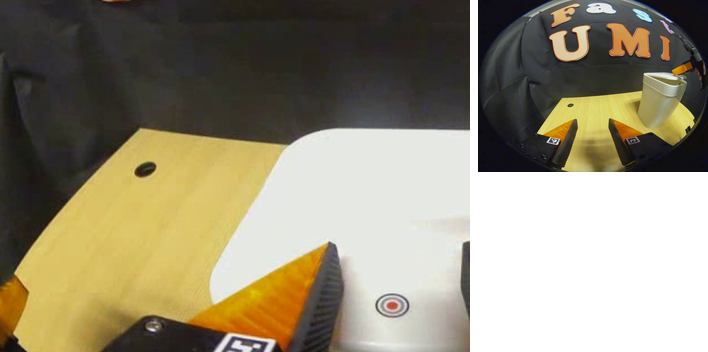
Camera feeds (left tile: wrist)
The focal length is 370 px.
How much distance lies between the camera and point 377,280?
15.2 cm

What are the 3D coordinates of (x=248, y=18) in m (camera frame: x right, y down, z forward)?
(0.006, -0.232, 0.442)

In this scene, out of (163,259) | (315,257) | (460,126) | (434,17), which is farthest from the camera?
(163,259)

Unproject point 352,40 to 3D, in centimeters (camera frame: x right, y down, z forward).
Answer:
(13.8, -19.1, 39.8)

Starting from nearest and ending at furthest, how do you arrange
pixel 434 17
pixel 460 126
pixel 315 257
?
pixel 315 257 → pixel 434 17 → pixel 460 126

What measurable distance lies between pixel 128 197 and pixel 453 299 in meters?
0.726

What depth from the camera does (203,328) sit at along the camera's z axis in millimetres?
99

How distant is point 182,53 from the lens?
0.562 m

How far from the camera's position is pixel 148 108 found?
0.755 metres

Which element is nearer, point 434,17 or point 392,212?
point 392,212

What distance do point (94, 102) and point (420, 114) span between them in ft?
2.379

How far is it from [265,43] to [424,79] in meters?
0.226

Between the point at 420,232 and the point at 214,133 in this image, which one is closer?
the point at 420,232

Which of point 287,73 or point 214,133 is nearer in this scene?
point 287,73

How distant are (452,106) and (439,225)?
0.349 m

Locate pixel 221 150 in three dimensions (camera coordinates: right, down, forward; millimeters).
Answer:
(-29, -61, 783)

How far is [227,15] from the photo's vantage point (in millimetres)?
454

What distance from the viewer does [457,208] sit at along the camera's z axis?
166 mm

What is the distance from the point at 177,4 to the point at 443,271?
0.506 meters

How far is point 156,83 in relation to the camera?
66.2cm

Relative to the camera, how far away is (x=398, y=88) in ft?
1.417

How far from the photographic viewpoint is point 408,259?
15.4cm

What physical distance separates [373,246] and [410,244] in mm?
18
